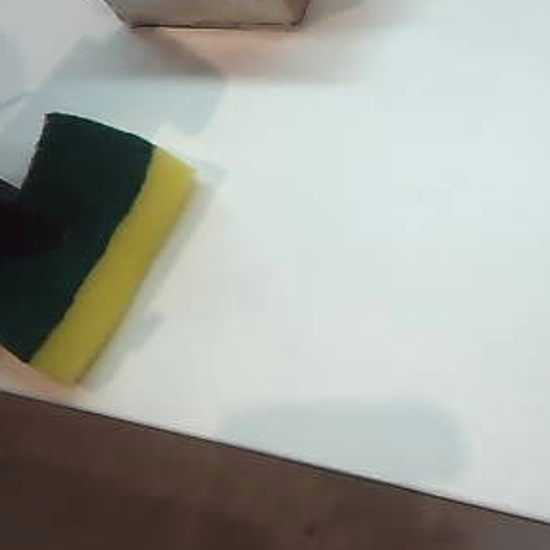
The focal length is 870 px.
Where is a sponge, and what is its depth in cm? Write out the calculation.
Position in the image: (114, 191)
Edges: (10, 351), (131, 134)
Apparent size = sqrt((131 - 10)^2 + (351 - 134)^2) = 248 px
True size: about 10.1 cm
Distance = focal length * true size / apparent size = 870 * 10.1 / 248 = 35.4 cm
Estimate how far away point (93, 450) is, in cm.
138.4
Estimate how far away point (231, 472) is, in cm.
126.2
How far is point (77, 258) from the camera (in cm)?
35.3
